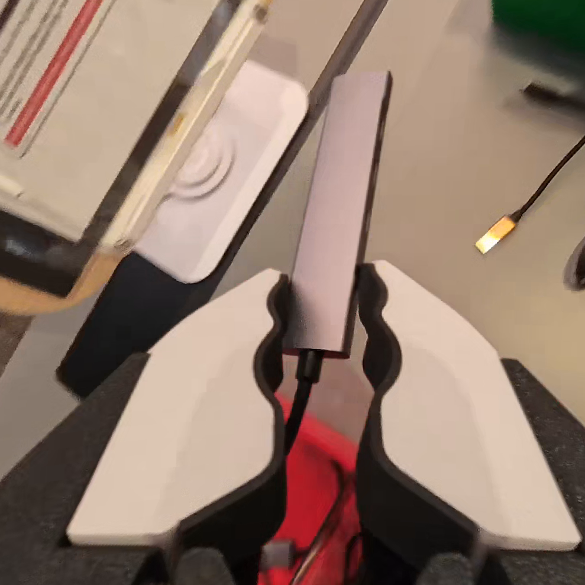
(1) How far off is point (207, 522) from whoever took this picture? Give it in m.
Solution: 0.065 m.
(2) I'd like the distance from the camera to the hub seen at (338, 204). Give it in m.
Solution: 0.151 m.
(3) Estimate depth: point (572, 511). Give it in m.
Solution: 0.062 m.
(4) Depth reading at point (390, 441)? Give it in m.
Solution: 0.074 m.
